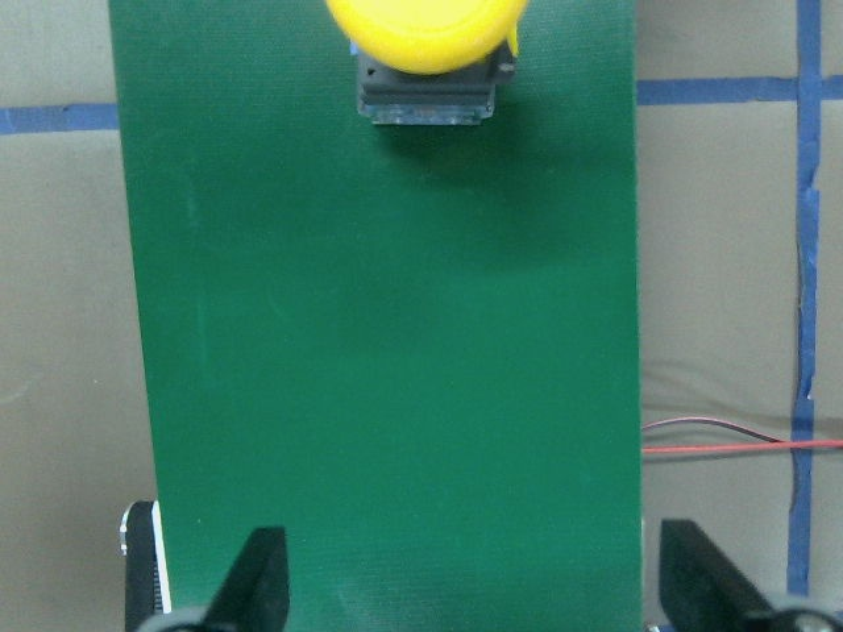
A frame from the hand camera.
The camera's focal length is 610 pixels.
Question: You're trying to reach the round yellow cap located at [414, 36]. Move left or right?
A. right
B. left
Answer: B.

